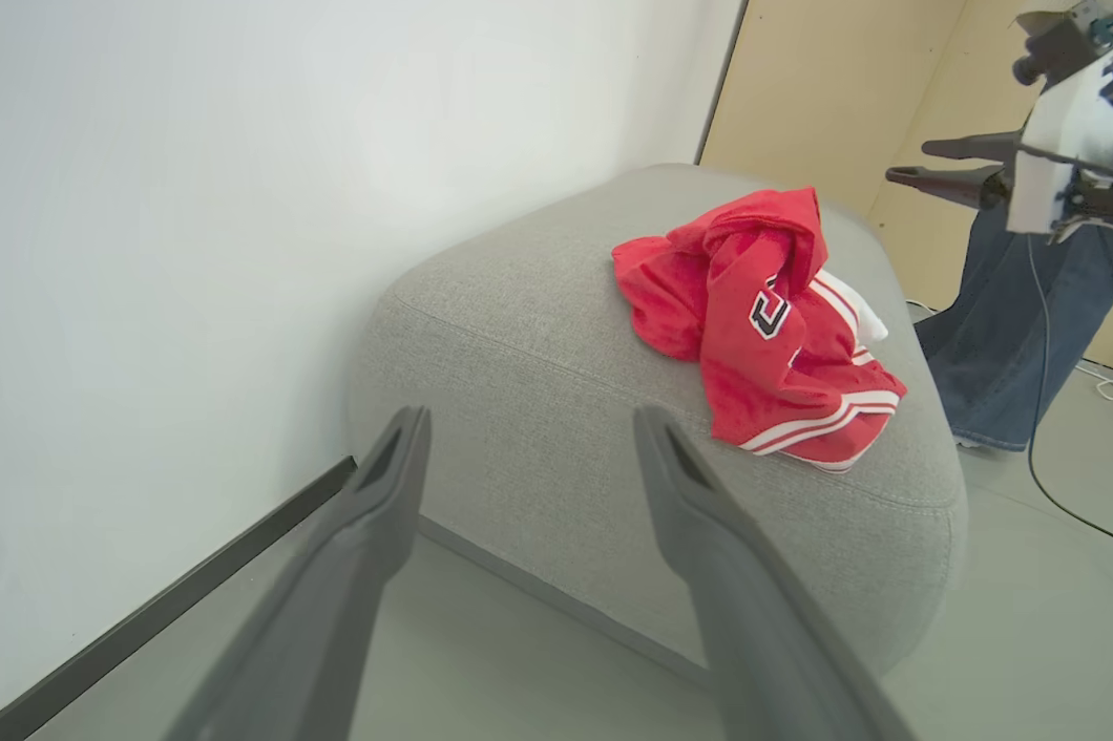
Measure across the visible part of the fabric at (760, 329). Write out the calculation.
True size ≈ 19.9 cm
Opposite edges: (701, 216), (834, 470)
Size in pixels = sqrt((834 - 701)^2 + (470 - 216)^2) = 287 px
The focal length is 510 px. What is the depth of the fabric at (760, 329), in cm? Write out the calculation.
Distance = focal length * true size / size in pixels = 510 * 19.9 / 287 = 35.4 cm
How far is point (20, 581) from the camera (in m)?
0.348
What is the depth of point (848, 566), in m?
0.344
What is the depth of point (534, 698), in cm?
48.3
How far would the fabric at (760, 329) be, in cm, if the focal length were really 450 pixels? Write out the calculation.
Distance = focal length * true size / size in pixels = 450 * 19.9 / 287 = 31.2 cm
